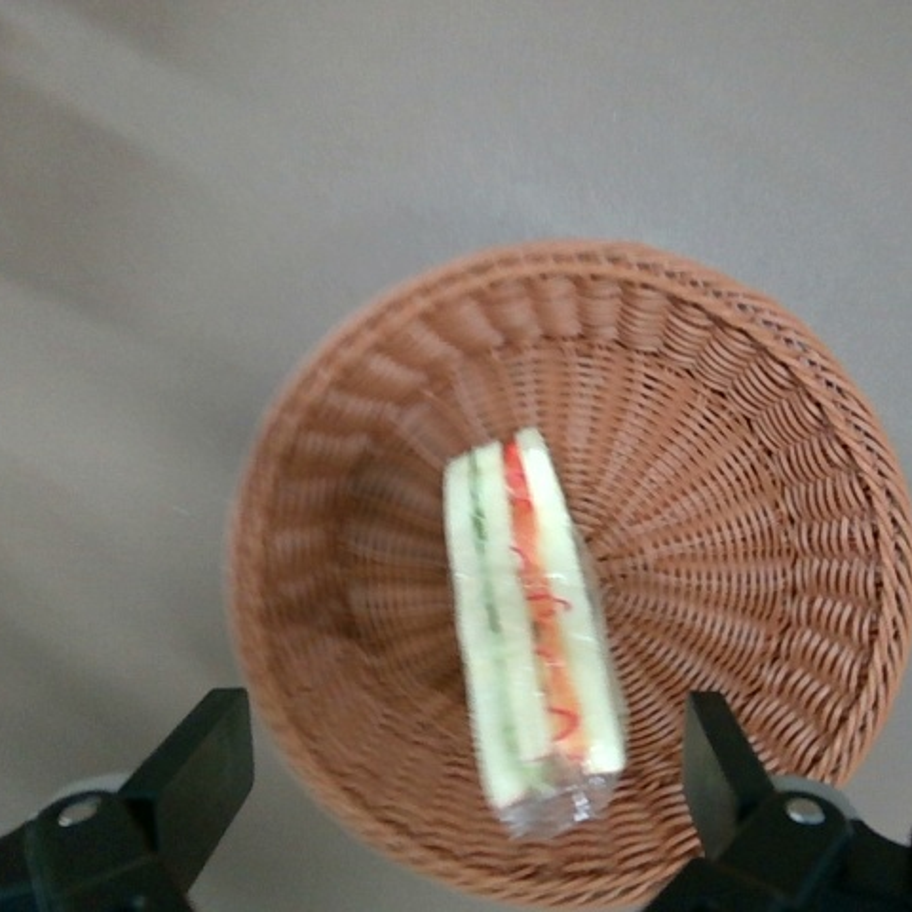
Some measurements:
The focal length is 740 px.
Measure the sandwich for me, longest side.
A) 10 inches B) 6 inches C) 17 inches D) 4 inches
B
Measure the width of the sandwich from the image.
A) 1 inch B) 3 inches C) 2 inches D) 5 inches
C
Which is further off, the sandwich or the basket?
A) the sandwich B) the basket
B
